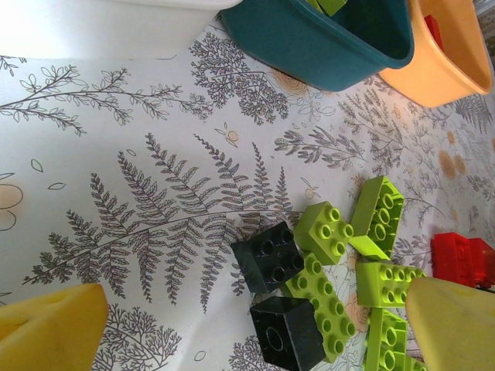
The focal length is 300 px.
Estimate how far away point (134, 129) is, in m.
0.165
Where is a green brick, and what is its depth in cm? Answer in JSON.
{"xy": [312, 285], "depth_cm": 19.4}
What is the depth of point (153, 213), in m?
0.159
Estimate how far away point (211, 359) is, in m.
0.156
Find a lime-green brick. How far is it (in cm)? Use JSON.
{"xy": [384, 284], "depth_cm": 22.0}
